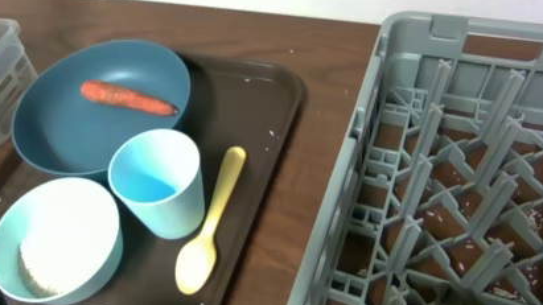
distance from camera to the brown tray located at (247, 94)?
Roughly 19.8 inches.
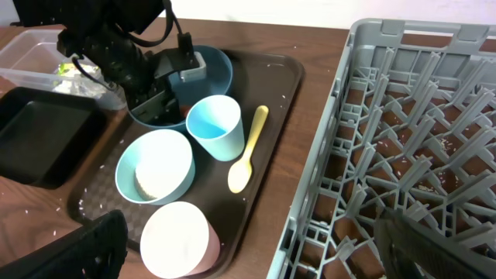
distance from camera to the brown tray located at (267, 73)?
Roughly 19.3 inches.
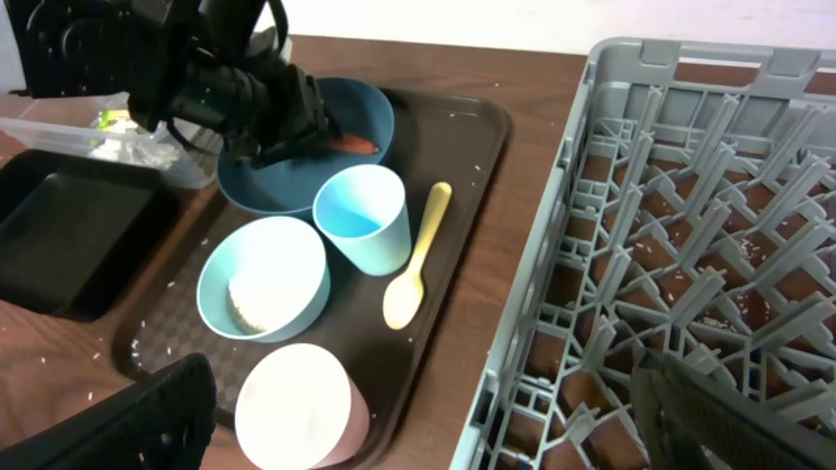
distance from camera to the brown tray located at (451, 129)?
Roughly 19.3 inches.
